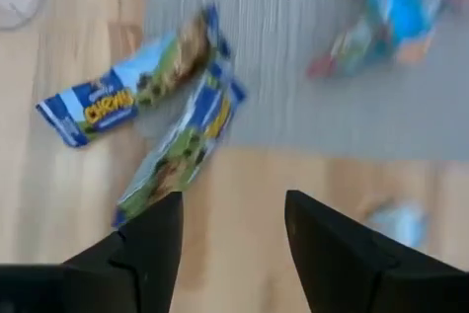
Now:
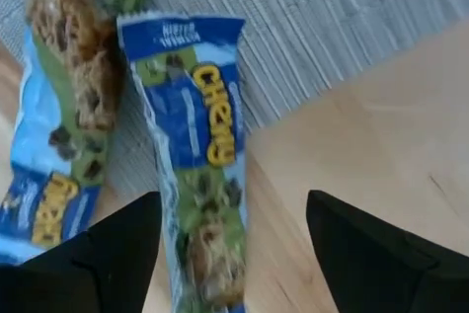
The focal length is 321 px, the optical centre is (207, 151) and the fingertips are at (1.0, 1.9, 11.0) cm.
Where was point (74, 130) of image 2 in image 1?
[155, 79]
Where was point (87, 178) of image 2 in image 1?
[140, 102]
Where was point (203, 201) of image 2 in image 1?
[188, 147]
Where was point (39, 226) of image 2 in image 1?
[96, 106]
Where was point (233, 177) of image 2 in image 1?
[207, 148]
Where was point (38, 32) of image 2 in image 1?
[176, 37]
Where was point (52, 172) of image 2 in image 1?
[127, 87]
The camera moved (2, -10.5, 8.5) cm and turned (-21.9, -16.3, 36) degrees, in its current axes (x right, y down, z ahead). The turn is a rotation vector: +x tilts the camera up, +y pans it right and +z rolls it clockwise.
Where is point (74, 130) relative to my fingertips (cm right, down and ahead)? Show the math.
In image 1: (155, 79)
Lens distortion: small
Corrected for the turn = (155, 79) rotated by (21.9, 16.3, -36) degrees = (163, -33)
Parallax in y = -33 − 130 = -163 px
Pixels from centre = -33 − 151 = -184 px
Depth = (focal length × move down − pixels from centre × move ahead) ÷ parallax = (321 × (-10.5) − (-184) × 8.5) ÷ (-163) = (-3370.5 − (-1564)) ÷ (-163) = -1806.5 ÷ (-163) = 11.1 cm
Right of the camera = (x − centre x) × depth ÷ focal length = (74 − 207) × 11.1 ÷ 321 = -4.6 cm
Down from the camera = (y − centre y) × depth ÷ focal length = (130 − 151) × 11.1 ÷ 321 = -0.7 cm
Offset = (right, down, depth) − fingertips = (-4.6, -0.7, 11.1) − (1.0, 1.9, 11.0) = (-5.6, -2.6, 0.1) cm
Would closing now pinch that exact spot? no
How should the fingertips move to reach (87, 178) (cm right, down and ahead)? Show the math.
In image 1: (140, 102)
Lens distortion: small
Corrected for the turn = (140, 102) rotated by (21.9, 16.3, -36) degrees = (168, 1)
Parallax in y = 1 − 178 = -177 px
Pixels from centre = 1 − 151 = -150 px
Depth = (focal length × move down − pixels from centre × move ahead) ÷ parallax = (321 × (-10.5) − (-150) × 8.5) ÷ (-177) = (-3370.5 − (-1275)) ÷ (-177) = -2095.5 ÷ (-177) = 11.8 cm
Right of the camera = (x − centre x) × depth ÷ focal length = (87 − 207) × 11.8 ÷ 321 = -4.4 cm
Down from the camera = (y − centre y) × depth ÷ focal length = (178 − 151) × 11.8 ÷ 321 = 1.0 cm
Offset = (right, down, depth) − fingertips = (-4.4, 1.0, 11.8) − (1.0, 1.9, 11.0) = (-5.4, -0.9, 0.8) cm
Would closing now pinch that exact spot? no
